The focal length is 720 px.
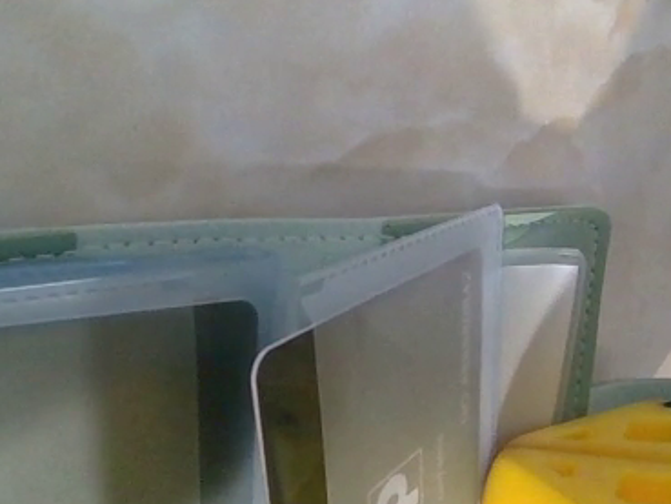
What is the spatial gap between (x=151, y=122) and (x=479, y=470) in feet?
0.272

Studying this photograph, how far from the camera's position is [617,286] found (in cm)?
15.5

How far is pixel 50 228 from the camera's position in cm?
8.7

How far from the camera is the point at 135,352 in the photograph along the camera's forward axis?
0.096 meters

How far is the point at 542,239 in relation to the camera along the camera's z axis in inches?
5.28

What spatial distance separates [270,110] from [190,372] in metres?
0.038

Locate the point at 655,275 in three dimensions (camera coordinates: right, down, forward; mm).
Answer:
(74, 5, 163)

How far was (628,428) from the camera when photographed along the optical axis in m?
0.133

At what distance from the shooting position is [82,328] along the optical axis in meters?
0.091

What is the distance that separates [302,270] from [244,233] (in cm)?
1.1

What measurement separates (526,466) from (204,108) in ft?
0.262

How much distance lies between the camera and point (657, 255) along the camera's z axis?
162mm

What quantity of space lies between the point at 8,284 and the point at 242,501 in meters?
0.049

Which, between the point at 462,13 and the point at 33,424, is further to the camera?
the point at 462,13

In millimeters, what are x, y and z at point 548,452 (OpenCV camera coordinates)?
(39, 36, 127)

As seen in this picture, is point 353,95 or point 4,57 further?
point 353,95

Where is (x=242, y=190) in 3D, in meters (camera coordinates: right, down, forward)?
(-0.013, -0.008, 0.101)

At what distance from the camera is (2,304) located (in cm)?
8.5

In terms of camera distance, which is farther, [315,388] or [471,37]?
[471,37]

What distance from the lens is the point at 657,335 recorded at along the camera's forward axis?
16.7 centimetres

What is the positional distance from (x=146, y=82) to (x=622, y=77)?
3.81 inches
